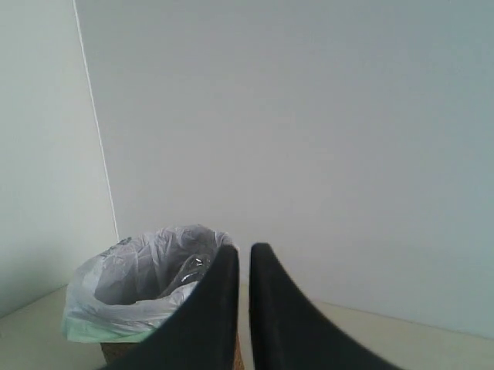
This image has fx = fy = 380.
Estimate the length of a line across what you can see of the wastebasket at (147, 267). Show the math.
Real size ≈ 27.4 cm
Edges: (74, 341), (190, 225)
Apparent size = √((190 − 74)² + (341 − 225)²) = 164 px
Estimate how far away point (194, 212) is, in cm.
103.5
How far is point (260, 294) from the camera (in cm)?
8.7
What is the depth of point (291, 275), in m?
0.908
